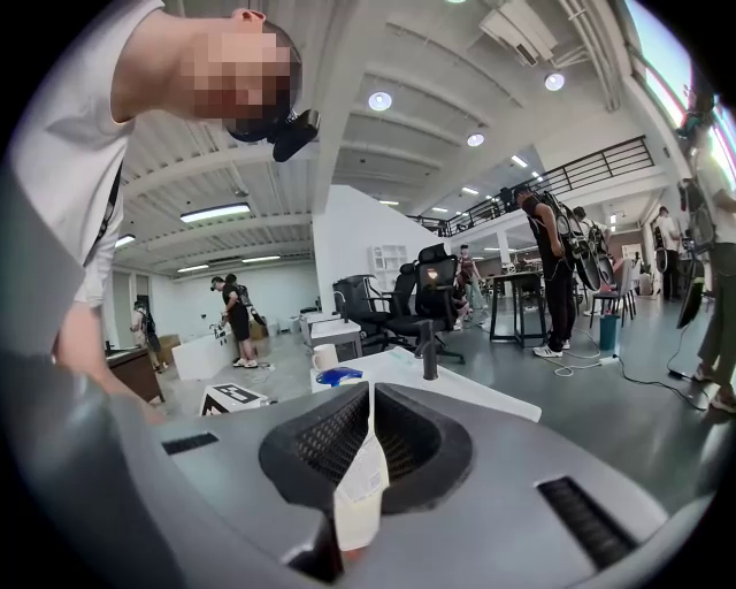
Please compare point (247, 364) and point (222, 212) and say which is nearer to the camera. Point (222, 212)
Compute the depth of point (239, 222) in camera coordinates. Roughly 3.0 m
I'm wondering how far point (222, 212) is from point (372, 316). Roughly 2.8 m
is the camera less than 18 m away from point (377, 186)
Write 1 for yes and 0 for no. 1
